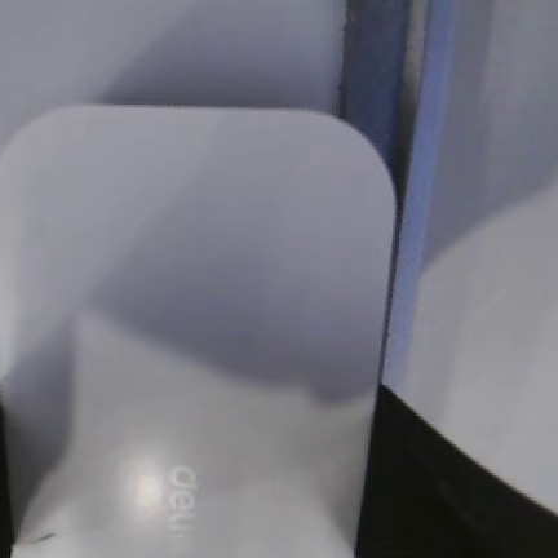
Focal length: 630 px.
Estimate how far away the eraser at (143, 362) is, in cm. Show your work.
Real size ≈ 5.9 cm
Edge pixels: (12, 362), (379, 364)
Size in the image = √((379 - 12)² + (364 - 362)²) = 367 px
Distance from the camera = focal length × real size / size in the image = 630 × 5.9 / 367 = 10.1 cm
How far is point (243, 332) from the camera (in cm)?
10.0
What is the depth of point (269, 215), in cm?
9.5
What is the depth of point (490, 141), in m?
0.13
